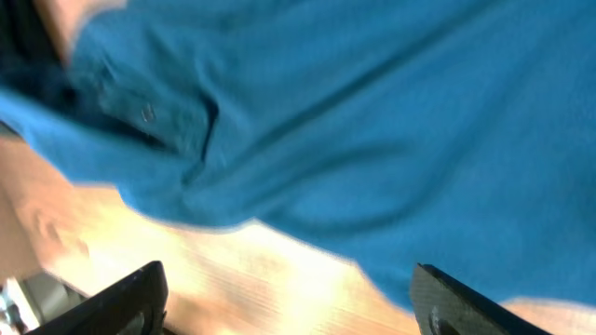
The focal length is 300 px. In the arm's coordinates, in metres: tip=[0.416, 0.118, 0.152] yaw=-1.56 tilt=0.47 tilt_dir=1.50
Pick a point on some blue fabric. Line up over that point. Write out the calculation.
Blue fabric: at (377, 122)
Going straight down, the gripper lands at: (392, 140)
Gap right in the image ≈ -0.013 m
Gap up in the image ≈ 0.012 m
Image right, in the arm's axes = (cos(yaw), sin(yaw)) = (cos(-1.56), sin(-1.56)) = (0.011, -1.000)
Image up, in the arm's axes = (-sin(yaw), cos(yaw)) = (1.000, 0.011)
Move = gap right × image right + gap up × image up = -0.013 × (0.011, -1.000) + 0.012 × (1.000, 0.011) = (0.012, 0.013) m
New position = tip + move = (0.416, 0.118) + (0.012, 0.013) = (0.428, 0.131) m
Distance to move = √(0.012² + 0.013²) = 0.018 m
Lined up before moving (within 0.02 m)? 0.018 < 0.02, so yes
